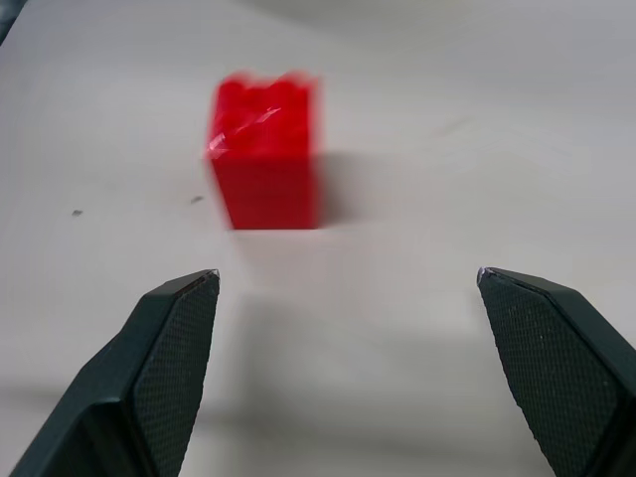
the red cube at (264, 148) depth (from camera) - 9.8 centimetres.
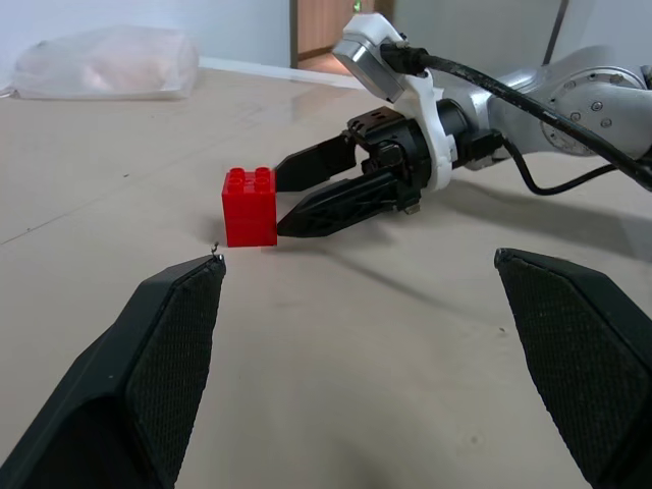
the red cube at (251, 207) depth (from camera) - 24.0 centimetres.
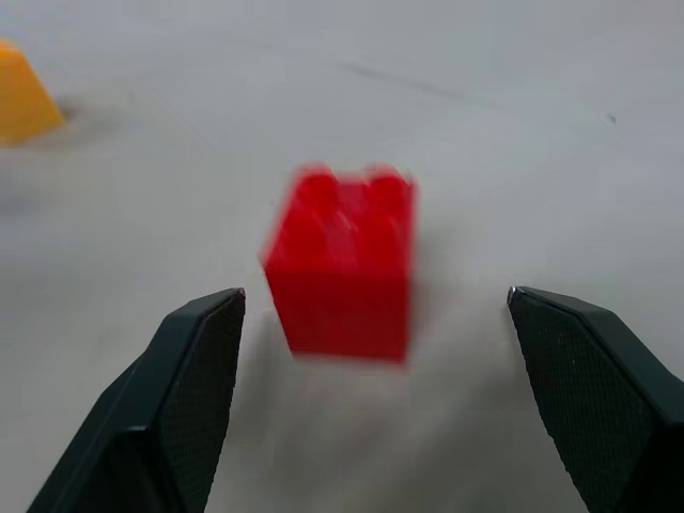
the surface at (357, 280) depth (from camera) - 8.8 centimetres.
